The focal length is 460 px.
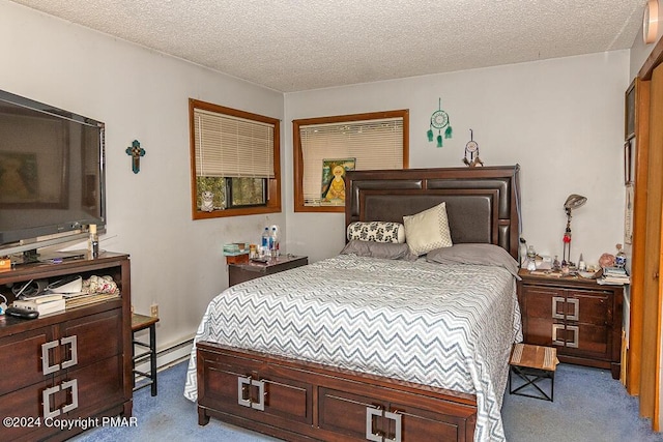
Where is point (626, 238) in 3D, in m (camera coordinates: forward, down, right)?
(3.77, 0.15, 2.43)

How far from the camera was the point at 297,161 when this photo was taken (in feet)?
18.0

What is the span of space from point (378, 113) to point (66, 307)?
3.52 meters

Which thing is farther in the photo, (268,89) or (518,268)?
(268,89)

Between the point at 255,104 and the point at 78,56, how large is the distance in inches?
80.4

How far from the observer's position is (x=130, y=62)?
3.59 m

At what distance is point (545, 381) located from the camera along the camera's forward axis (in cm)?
345

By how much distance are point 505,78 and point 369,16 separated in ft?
6.23

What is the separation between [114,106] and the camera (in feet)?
11.4

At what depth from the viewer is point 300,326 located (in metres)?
2.57

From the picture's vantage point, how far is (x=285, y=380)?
101 inches

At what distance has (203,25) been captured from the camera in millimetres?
3219

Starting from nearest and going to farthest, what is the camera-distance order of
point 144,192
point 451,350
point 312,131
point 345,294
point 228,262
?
point 451,350
point 345,294
point 144,192
point 228,262
point 312,131

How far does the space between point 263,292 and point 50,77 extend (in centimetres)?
203

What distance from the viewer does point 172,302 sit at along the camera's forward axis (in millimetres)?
4004

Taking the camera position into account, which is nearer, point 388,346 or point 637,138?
point 388,346

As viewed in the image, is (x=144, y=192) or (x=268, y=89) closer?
(x=144, y=192)

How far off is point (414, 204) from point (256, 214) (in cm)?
175

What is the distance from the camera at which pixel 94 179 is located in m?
3.03

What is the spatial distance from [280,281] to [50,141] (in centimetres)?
162

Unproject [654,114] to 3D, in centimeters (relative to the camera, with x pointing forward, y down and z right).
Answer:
(279, -65, 198)

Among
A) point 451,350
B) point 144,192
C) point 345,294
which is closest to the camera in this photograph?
point 451,350

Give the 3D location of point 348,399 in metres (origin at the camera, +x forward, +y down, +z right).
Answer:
(2.40, 0.94, 0.09)
